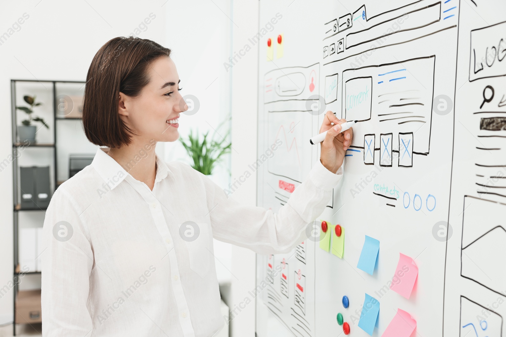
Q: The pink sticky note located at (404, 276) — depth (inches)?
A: 39.9 inches
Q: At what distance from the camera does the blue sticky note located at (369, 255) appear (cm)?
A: 111.4 centimeters
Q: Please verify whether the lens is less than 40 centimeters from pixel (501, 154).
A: Nope
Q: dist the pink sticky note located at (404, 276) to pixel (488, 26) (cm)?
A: 48.4 centimeters
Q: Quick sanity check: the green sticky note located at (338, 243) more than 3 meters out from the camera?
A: Nope
